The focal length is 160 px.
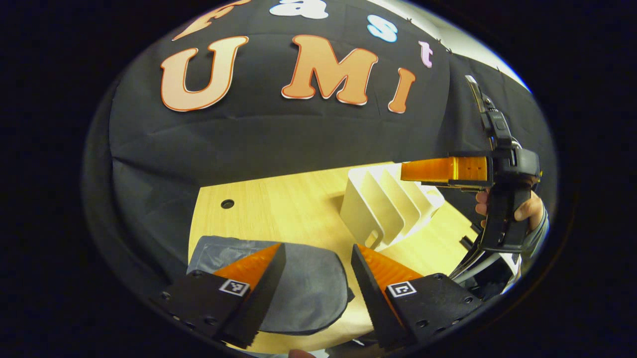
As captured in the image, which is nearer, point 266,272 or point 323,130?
point 266,272

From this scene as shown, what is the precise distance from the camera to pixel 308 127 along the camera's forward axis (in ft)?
2.040

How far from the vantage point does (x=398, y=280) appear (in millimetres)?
72

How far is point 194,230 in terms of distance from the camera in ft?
1.338

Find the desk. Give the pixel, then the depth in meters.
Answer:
(293, 209), 0.571 meters

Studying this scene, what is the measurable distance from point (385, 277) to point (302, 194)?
1.917ft

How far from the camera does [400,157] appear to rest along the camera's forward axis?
2.950 feet

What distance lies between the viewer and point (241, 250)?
0.364 metres

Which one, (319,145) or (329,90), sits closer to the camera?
(329,90)

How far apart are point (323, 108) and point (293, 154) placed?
0.266 meters

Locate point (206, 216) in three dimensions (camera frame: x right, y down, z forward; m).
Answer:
(-0.415, 0.142, 0.478)

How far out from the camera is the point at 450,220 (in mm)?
545

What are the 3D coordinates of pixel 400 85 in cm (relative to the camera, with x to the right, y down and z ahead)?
(40.7, -54.3, 56.3)

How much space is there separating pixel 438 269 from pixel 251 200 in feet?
2.463

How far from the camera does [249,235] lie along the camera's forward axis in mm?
443

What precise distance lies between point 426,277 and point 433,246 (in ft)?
1.802

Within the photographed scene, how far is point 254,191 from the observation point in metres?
0.633

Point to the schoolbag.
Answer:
[303,288]
